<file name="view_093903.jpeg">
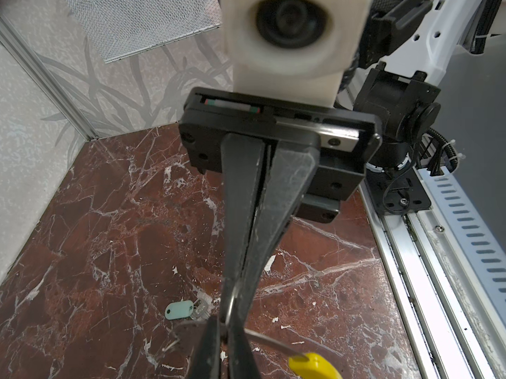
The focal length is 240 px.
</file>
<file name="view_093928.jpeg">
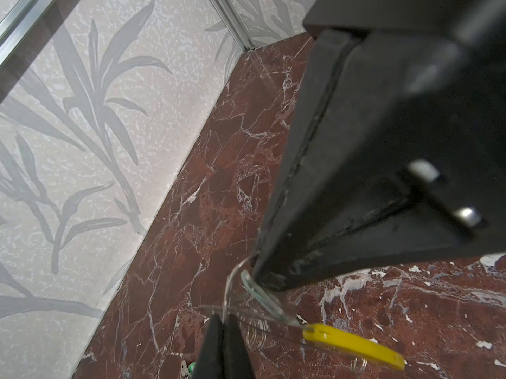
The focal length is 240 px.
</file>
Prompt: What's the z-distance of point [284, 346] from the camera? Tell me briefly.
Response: Point [284, 346] is at a depth of 28.9cm.

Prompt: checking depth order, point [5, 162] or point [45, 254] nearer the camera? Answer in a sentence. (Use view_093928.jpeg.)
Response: Weighing point [5, 162] against point [45, 254] for camera distance, the nearer is point [5, 162].

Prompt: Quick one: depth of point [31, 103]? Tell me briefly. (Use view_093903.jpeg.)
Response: Along the camera's viewing axis, point [31, 103] is 57.2cm out.

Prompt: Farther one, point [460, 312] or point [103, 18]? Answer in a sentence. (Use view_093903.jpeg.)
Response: Of point [460, 312] and point [103, 18], the one farther from the camera is point [103, 18].

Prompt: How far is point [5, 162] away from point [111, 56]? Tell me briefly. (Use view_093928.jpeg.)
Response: From point [5, 162] to point [111, 56] it is 28.6cm.

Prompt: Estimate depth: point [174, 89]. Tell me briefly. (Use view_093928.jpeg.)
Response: The estimated depth of point [174, 89] from the camera is 60.5cm.

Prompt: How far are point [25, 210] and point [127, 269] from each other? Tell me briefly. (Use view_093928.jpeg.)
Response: Measured in 3D, the distance from point [25, 210] to point [127, 269] is 24.9cm.

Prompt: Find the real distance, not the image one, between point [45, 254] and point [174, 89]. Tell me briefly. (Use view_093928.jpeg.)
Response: Taking depth into account, point [45, 254] and point [174, 89] are 46.4cm apart.

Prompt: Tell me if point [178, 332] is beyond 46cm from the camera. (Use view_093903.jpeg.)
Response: no

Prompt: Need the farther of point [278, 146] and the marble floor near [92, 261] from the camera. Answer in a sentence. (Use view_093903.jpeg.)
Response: Ranking point [278, 146] and the marble floor near [92, 261] by depth, the farther comes out as the marble floor near [92, 261].

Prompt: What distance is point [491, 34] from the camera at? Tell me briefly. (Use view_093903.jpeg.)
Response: Point [491, 34] sits 58.4cm from the camera.

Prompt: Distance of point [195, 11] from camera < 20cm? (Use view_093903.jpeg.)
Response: no

